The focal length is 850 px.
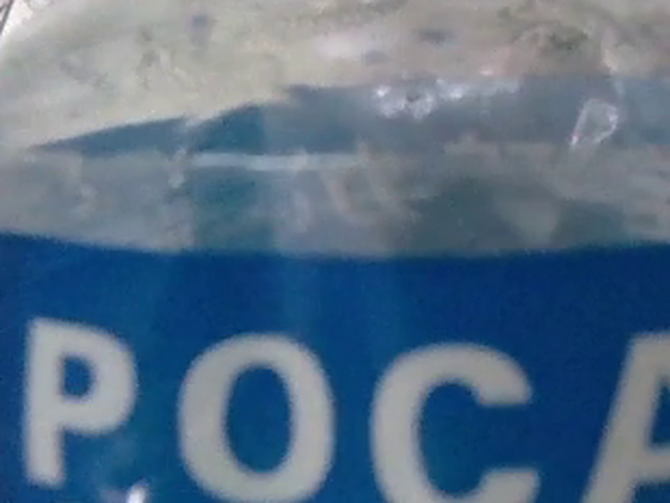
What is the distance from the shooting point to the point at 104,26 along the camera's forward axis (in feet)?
0.330

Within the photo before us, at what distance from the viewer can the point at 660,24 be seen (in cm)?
8.0

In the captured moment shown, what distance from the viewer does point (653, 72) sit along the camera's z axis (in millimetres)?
80

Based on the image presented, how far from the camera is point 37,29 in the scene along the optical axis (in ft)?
0.342

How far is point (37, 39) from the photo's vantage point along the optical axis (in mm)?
104

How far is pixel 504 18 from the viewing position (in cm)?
8.4

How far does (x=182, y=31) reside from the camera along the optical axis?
0.317 feet
